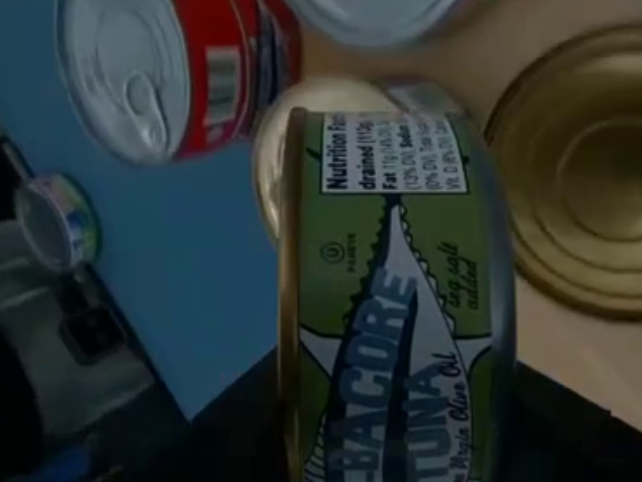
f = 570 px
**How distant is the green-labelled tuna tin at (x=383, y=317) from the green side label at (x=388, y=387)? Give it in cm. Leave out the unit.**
1.0

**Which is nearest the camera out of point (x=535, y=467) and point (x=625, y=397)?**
point (x=535, y=467)

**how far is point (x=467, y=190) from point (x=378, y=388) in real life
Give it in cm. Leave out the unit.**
3.2

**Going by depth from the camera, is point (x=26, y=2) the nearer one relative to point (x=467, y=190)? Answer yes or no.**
no

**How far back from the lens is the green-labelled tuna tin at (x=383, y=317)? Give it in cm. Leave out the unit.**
7.8

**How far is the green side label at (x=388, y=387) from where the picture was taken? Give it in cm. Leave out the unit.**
7.8

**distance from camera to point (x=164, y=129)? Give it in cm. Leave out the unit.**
21.8

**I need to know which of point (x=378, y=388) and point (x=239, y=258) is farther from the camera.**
point (x=239, y=258)

